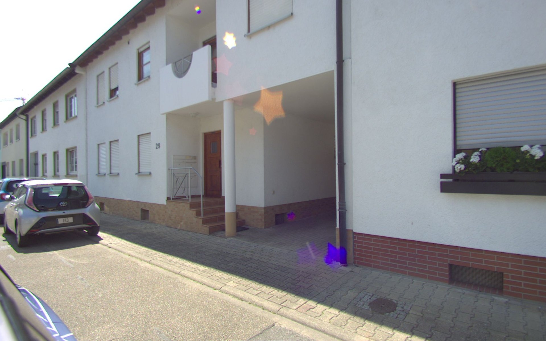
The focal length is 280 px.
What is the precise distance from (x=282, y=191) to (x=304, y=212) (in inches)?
50.3

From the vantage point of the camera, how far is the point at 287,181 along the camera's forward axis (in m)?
8.05

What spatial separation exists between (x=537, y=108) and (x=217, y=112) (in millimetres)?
6901

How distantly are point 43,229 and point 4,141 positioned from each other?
31785mm

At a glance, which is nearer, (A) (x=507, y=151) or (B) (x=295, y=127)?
(A) (x=507, y=151)

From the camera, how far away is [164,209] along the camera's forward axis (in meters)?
8.26

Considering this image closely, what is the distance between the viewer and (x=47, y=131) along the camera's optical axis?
17.5m

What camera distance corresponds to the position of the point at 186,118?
8.79 meters

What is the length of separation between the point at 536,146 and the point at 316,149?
6.12 meters

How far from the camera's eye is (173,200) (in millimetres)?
8287

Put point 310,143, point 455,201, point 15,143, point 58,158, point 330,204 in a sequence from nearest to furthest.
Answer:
point 455,201 → point 310,143 → point 330,204 → point 58,158 → point 15,143

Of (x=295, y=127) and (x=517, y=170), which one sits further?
(x=295, y=127)

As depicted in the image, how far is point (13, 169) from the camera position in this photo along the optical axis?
25.4 meters

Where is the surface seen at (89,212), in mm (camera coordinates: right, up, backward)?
(-4437, -1035, -7009)

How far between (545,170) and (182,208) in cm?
704

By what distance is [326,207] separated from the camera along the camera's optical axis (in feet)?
31.7

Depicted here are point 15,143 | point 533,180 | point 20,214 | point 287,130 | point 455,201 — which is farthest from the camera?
point 15,143

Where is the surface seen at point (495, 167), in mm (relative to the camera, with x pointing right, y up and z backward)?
(2605, 26, -3264)

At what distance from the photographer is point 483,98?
345 cm

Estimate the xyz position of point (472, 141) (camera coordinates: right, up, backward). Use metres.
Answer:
(2.55, 0.34, -3.55)

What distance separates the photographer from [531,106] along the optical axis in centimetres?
320

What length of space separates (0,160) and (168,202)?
33819mm

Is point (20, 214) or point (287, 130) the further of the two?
point (287, 130)
